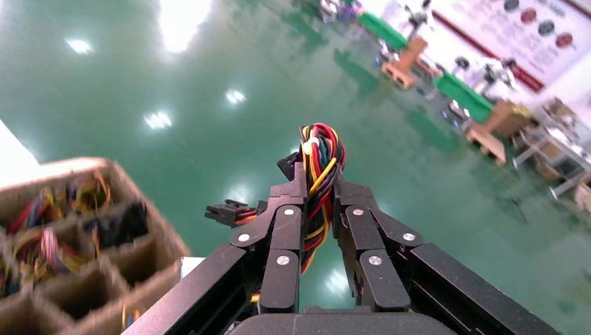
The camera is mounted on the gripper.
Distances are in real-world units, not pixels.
For the log: distance between the point at (40, 191) and the point at (17, 271)? -> 13.0 cm
Report the depth value at the point at (134, 190). -> 55.8 cm
Which of the point at (17, 271) and the point at (40, 191) is at the greater distance from the camera? -> The point at (40, 191)
I want to know how far the point at (60, 214) is from the camera. -> 49.5 cm
Straight-line distance, the point at (97, 282) to the point at (60, 214)? -> 12.7 cm
Say whether the point at (94, 174) is located less than 100 cm from the camera that shot this. (yes/no) -> Yes
From the camera, how far is the point at (97, 282)? -> 48.7 cm
